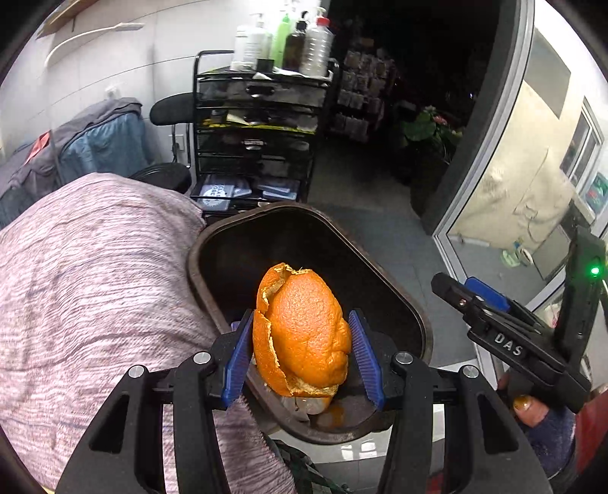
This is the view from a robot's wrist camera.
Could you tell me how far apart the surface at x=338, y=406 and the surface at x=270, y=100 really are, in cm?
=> Around 67.0 cm.
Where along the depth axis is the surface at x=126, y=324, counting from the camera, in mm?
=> Around 134 mm.
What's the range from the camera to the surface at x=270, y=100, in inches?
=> Around 18.6 in.
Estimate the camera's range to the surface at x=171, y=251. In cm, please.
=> Around 22.2 cm.
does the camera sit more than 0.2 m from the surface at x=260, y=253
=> Yes.
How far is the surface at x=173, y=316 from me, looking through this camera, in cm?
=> Around 16.6 cm.
